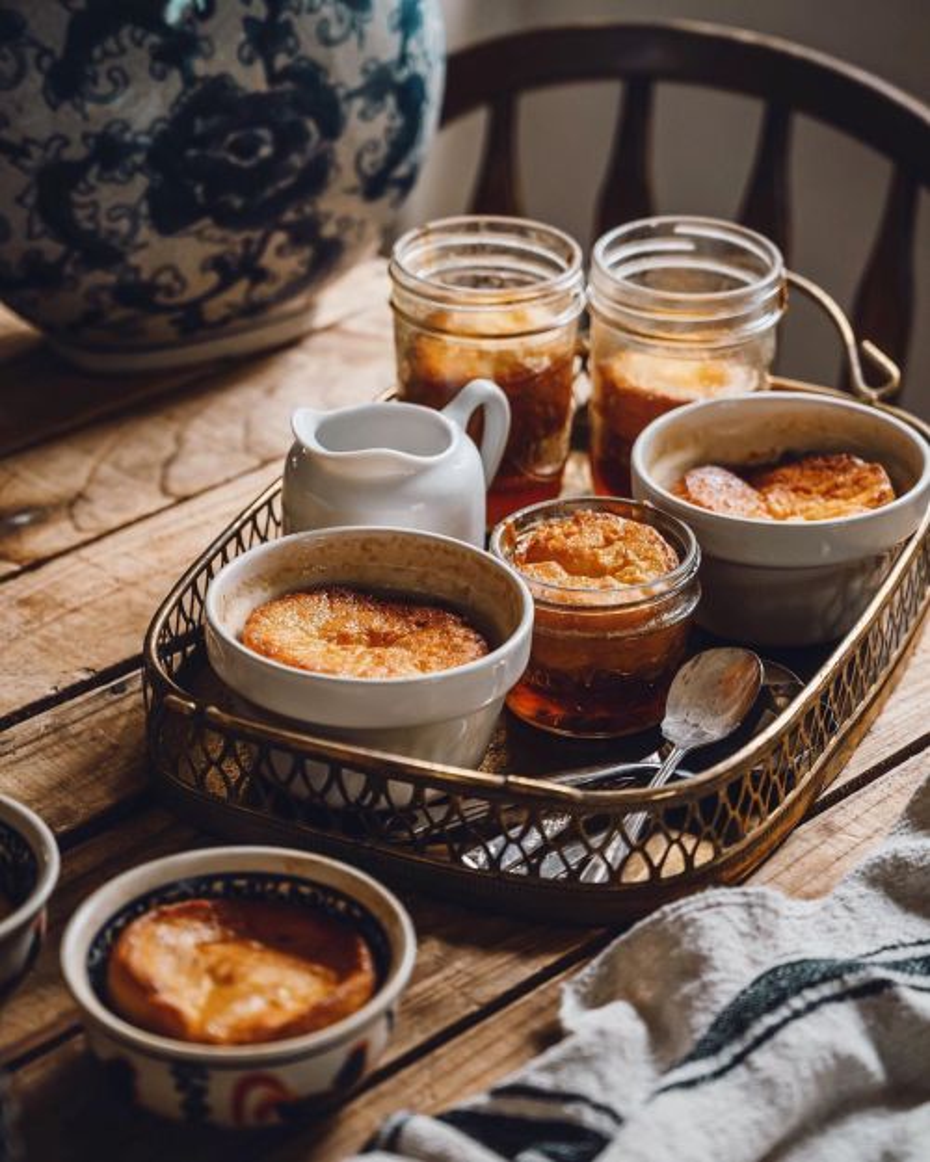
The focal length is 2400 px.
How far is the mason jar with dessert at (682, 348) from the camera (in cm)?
95.7
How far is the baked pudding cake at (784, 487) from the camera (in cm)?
88.8
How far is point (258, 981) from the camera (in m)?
0.675
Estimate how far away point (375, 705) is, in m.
0.778
